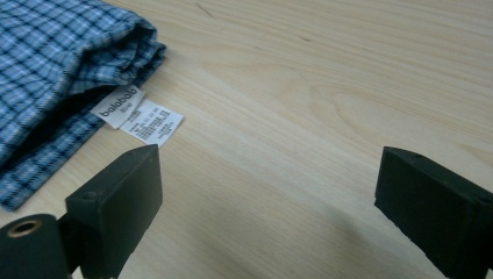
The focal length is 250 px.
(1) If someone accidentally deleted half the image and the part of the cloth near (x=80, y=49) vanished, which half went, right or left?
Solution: left
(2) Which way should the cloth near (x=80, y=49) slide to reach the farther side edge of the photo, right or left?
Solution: right
